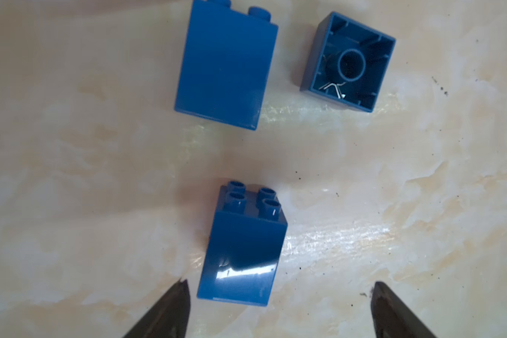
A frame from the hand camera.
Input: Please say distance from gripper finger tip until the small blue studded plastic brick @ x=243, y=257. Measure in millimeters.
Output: 21mm.
